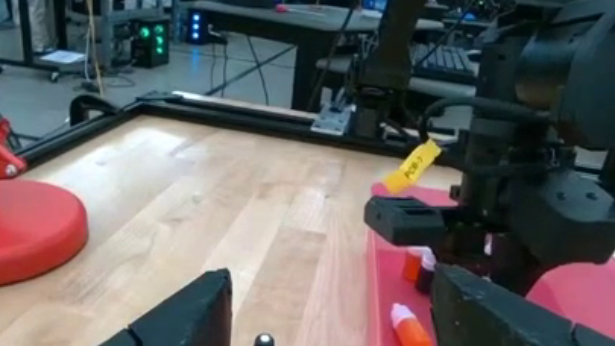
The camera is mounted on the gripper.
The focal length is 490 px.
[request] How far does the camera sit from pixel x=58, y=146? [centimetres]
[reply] 62.1 centimetres
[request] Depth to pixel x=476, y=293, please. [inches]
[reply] 3.5 inches
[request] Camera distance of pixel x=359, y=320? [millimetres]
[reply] 388 millimetres
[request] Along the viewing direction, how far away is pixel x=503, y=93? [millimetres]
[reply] 297 millimetres
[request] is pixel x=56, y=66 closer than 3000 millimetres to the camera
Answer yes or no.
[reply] no
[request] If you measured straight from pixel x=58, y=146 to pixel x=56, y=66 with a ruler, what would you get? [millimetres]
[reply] 3863 millimetres
